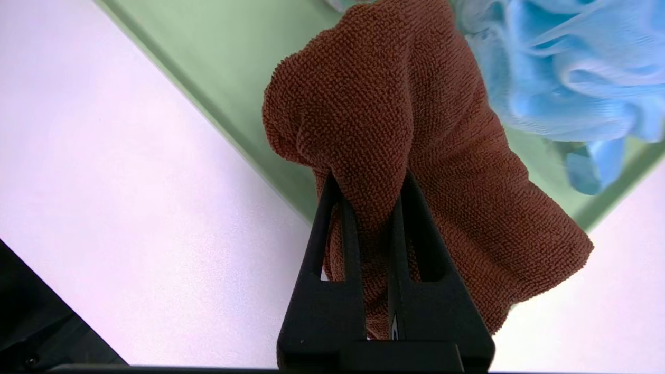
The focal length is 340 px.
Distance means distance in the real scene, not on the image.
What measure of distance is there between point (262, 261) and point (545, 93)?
17.6 cm

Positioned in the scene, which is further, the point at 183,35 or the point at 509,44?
the point at 183,35

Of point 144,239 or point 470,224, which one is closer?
point 470,224

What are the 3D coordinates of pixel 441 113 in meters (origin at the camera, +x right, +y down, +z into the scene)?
(0.037, -0.025, 0.115)

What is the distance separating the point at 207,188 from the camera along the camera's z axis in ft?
0.699

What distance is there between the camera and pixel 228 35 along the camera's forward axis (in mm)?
213

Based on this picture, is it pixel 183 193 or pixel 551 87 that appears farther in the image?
pixel 183 193

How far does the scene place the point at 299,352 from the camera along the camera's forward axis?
6.2 cm

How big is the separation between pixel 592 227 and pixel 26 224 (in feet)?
1.163

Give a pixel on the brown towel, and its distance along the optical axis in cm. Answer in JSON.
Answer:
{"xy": [443, 155], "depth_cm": 12.5}

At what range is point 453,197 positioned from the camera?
12.5 cm

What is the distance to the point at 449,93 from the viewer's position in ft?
0.373

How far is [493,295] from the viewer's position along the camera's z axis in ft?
0.376

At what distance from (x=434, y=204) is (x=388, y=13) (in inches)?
2.66

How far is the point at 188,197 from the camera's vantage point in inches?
8.37

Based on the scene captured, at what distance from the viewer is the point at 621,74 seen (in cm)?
12.4

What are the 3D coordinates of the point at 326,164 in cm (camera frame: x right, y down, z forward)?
(-0.2, -0.7, 10.3)

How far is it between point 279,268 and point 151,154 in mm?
106
